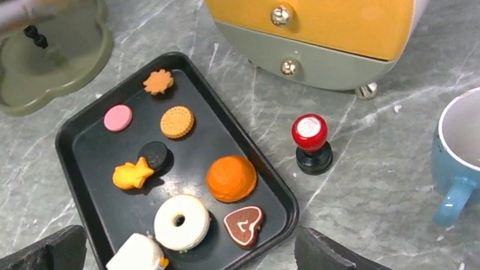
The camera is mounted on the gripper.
Query: does the gripper need to shift left to line up with the orange cookie @ (x=177, y=119)
Result: Yes.
Query: With 21 inches more along my pointing direction, would I still be short of the orange cookie @ (x=177, y=119)?
Result: No.
Query: Which way should the end effector shift to line up with the black tray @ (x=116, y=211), left or right?
Result: Left.
Query: Distance from the jaw tips to the black tray along the approach axis (inches)?
Result: 9 inches.
